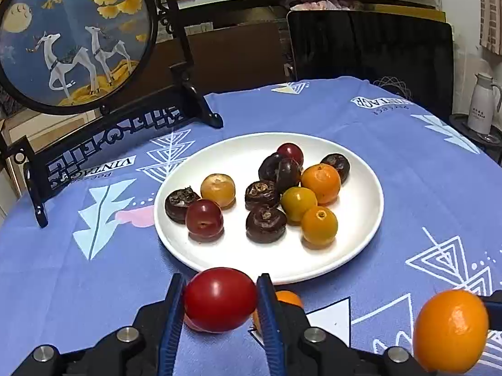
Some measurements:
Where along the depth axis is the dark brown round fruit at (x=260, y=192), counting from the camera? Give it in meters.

0.307 m

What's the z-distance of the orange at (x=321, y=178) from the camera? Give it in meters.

0.284 m

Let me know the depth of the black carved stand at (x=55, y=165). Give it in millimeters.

443 mm

